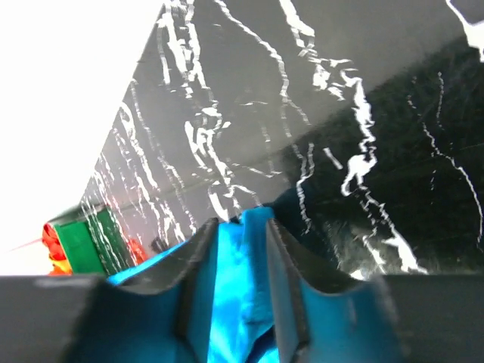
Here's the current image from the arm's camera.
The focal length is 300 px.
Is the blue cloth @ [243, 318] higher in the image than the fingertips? No
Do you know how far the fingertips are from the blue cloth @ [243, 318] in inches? Roughly 2.0 inches
